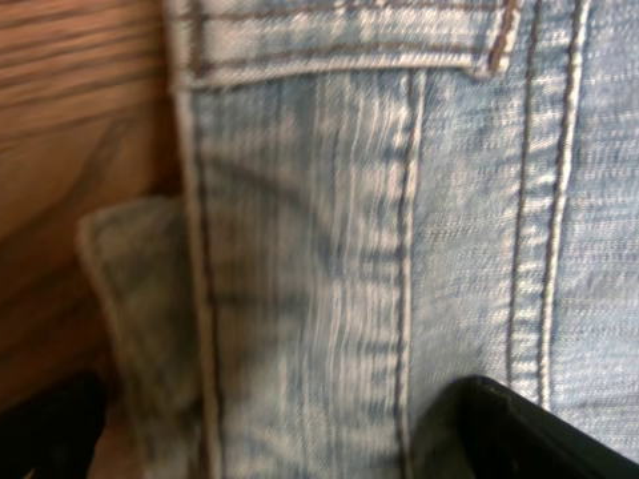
The actual distance between the point at (20,334) and the point at (618,333) is close to 131 mm.
The range from the camera to the point at (613,313) is 96 mm.
The point at (81,119) lies at a distance from the point at (598,313) of about 116 mm.
Looking through the camera, the point at (12,394) is about 92 mm away.
Taking depth into account, the point at (12,394) and the point at (609,365) are 135 mm apart.
